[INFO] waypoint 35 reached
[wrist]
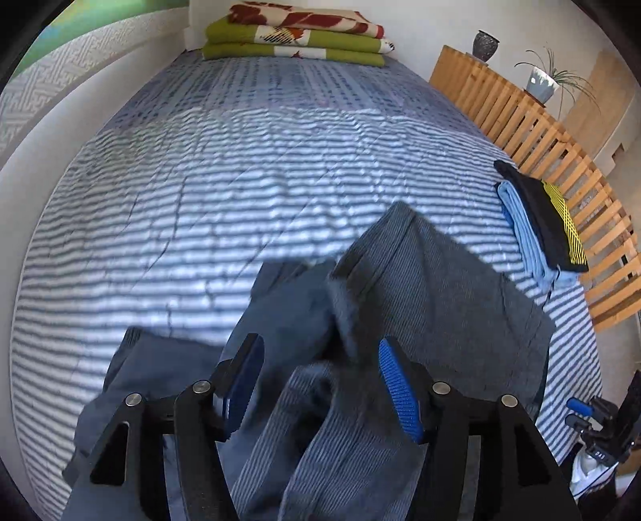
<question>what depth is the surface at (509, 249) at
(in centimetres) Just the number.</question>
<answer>41.4</answer>
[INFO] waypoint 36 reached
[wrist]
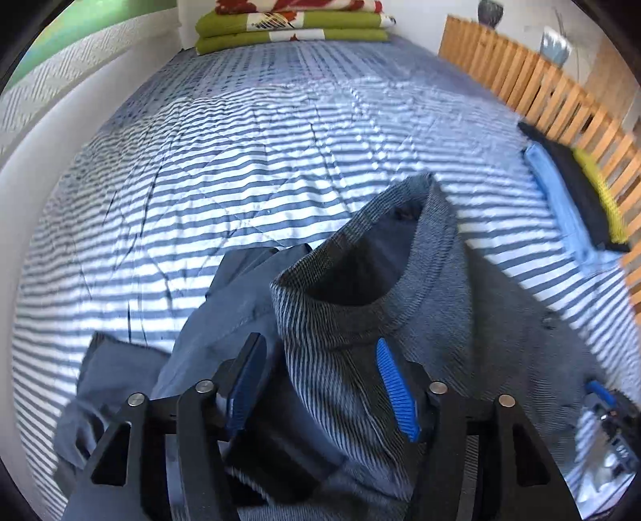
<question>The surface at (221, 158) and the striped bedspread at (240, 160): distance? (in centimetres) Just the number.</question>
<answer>3.6</answer>
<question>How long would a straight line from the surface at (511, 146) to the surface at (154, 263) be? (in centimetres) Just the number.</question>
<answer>70.8</answer>
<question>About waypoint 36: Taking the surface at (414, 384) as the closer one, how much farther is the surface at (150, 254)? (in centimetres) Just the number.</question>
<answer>16.9</answer>
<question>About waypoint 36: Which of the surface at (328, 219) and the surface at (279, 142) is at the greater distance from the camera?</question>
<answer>surface at (279, 142)</answer>
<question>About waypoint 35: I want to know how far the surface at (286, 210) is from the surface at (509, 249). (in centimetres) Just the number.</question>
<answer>46.8</answer>
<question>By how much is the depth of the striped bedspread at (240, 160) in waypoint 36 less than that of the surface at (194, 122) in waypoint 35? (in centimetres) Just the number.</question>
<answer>13.5</answer>
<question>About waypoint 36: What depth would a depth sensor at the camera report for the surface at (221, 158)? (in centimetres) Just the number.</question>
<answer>31.8</answer>
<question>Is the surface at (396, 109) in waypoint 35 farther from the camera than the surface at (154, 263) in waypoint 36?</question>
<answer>yep</answer>
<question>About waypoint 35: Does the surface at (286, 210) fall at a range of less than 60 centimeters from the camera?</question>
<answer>yep</answer>
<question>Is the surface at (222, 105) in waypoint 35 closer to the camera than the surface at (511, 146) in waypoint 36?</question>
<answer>nope</answer>
